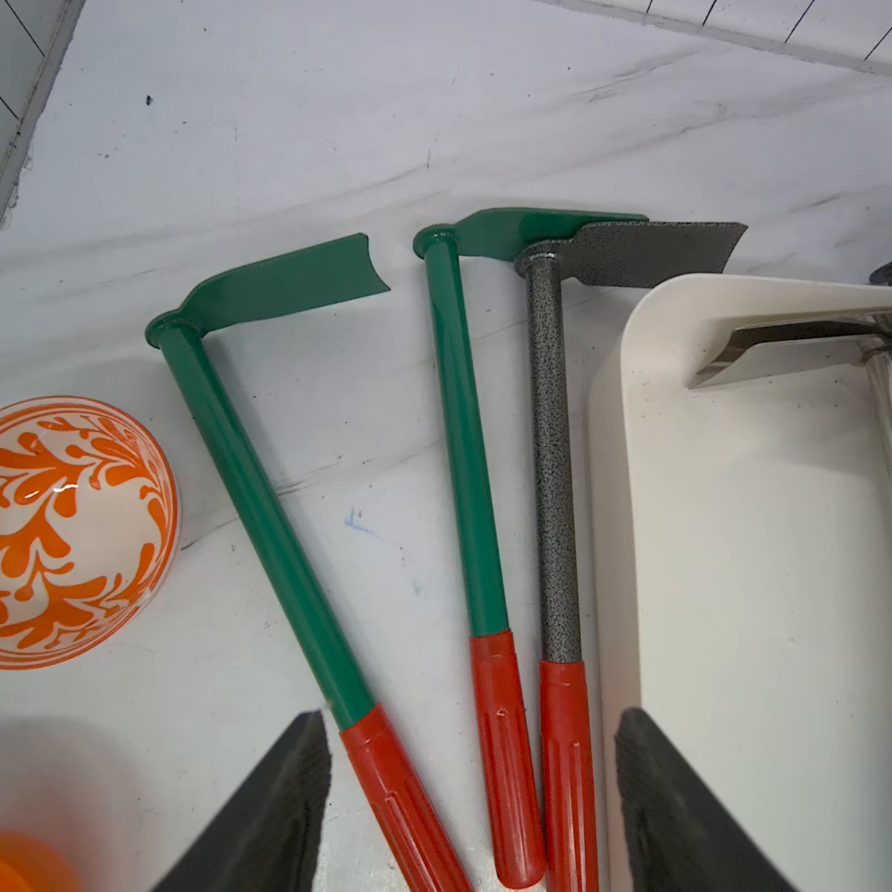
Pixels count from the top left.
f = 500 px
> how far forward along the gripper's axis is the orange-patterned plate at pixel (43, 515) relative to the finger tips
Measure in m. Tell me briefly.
Roughly 0.153 m.
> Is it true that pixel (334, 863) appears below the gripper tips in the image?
Yes.
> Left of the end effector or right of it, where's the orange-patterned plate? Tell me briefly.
Left, that's it.
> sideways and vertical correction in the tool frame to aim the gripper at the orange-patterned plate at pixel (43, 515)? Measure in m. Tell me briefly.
You'd move 0.209 m to the left and 0.057 m down.
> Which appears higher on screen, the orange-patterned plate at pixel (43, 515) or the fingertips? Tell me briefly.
In the photo, the orange-patterned plate at pixel (43, 515) appears higher than the fingertips.
